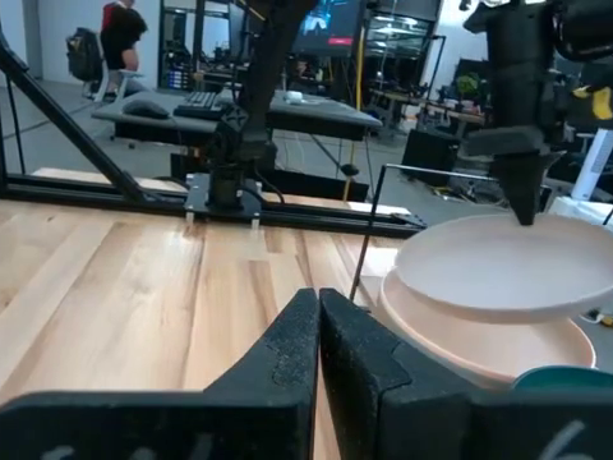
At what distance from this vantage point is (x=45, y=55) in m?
4.615

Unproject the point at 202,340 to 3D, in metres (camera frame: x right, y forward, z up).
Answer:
(-0.104, 0.405, -0.110)

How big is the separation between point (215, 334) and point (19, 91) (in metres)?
0.475

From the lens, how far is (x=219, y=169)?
2.179 feet

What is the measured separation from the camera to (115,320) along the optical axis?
40.6 centimetres

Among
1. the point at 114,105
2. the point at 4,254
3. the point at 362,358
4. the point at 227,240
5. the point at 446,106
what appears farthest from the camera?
the point at 446,106

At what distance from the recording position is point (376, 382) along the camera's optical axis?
0.203 ft

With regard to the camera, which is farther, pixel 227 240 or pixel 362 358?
pixel 227 240

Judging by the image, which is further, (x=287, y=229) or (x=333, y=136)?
(x=333, y=136)

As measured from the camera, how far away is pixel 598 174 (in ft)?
11.753

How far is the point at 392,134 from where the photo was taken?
194.10 inches

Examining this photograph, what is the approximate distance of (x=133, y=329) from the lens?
1.310 feet

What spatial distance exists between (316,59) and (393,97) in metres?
3.895

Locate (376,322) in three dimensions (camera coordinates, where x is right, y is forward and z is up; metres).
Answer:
(0.014, 0.084, -0.019)

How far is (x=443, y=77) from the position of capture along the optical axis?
4.650 m

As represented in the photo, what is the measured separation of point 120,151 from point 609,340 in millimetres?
2507

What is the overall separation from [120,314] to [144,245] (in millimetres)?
160

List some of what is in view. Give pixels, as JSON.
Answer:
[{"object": "person", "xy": [119, 46]}]
